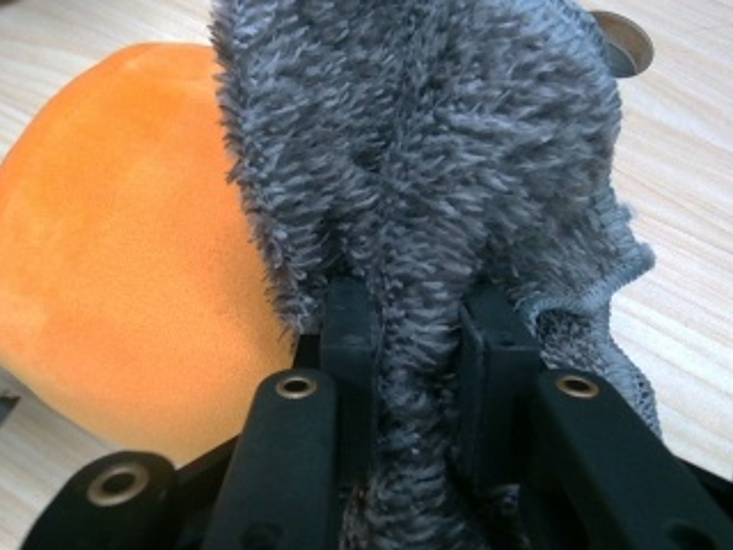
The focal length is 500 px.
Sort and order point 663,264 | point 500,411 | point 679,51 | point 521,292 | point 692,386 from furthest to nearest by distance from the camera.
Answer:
point 679,51 > point 663,264 > point 692,386 > point 521,292 > point 500,411

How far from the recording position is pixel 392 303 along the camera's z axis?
87mm

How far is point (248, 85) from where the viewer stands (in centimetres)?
8.4

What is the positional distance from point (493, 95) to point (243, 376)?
0.071m

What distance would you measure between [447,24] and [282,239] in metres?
0.046

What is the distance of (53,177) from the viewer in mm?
132

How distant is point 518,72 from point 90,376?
11.7cm

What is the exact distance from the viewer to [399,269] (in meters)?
0.087

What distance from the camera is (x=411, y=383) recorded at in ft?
0.282

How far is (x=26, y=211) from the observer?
129mm

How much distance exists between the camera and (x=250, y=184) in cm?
8.7

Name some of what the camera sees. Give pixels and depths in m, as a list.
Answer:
- fuzzy grey cloth (429, 150): 0.084 m

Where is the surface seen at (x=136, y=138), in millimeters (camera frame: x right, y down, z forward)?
(-63, -37, 135)

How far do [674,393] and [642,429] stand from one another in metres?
0.162

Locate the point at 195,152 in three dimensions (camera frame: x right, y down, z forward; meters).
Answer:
(-0.043, -0.031, 0.126)

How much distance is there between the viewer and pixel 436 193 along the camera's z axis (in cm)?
8.4

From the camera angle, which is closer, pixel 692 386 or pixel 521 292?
pixel 521 292

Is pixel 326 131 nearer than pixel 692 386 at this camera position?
Yes
